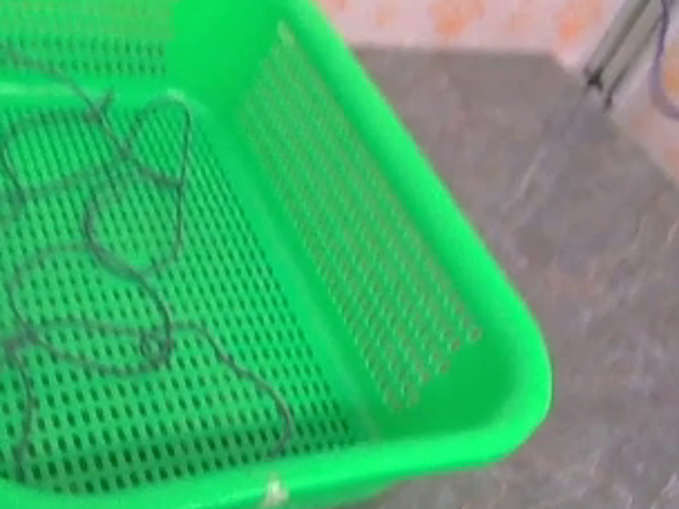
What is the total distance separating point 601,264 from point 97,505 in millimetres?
453

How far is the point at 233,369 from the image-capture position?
42.8 cm

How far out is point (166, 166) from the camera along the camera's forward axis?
52.3 cm

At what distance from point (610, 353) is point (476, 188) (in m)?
0.152

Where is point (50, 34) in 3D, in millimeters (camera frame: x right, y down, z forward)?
(-172, -130, 519)

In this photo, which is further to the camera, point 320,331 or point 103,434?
point 320,331

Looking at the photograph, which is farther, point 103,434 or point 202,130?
point 202,130

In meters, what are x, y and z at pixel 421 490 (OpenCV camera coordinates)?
(0.039, 0.115, 0.425)

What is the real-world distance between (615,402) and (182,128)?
0.311m

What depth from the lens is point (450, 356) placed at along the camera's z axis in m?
0.404

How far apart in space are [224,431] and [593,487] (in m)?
0.204

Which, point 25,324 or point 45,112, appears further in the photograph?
point 45,112

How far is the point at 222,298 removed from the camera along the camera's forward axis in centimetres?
46.0

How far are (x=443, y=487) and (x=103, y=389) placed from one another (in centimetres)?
17.2

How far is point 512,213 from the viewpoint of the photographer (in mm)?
631

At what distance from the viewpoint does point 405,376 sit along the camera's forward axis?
42.7cm

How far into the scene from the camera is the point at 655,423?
0.524 metres

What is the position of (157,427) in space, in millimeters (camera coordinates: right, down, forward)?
(-82, 78, 387)

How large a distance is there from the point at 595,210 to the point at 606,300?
99 millimetres

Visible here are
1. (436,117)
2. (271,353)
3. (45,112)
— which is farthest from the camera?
(436,117)

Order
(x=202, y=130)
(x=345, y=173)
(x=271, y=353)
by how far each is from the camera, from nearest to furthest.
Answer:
(x=271, y=353), (x=345, y=173), (x=202, y=130)

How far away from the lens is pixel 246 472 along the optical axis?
279 mm

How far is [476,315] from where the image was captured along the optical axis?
1.301ft
